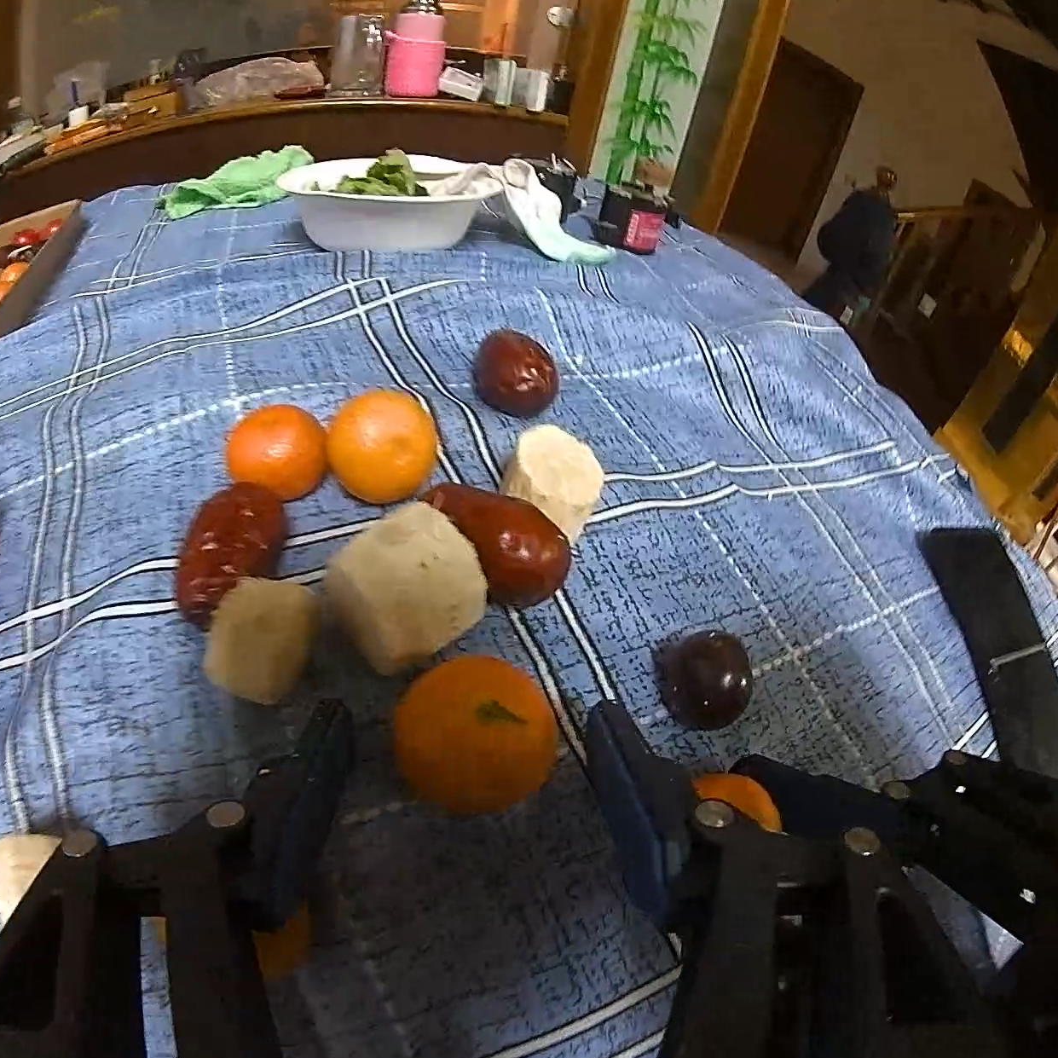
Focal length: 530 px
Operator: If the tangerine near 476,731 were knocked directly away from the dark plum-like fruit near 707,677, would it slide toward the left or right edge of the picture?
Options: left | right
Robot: left
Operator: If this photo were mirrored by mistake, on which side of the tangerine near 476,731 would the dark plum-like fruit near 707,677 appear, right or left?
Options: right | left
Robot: left
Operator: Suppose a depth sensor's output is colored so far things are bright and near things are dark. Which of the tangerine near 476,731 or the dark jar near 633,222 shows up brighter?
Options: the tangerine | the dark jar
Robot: the dark jar
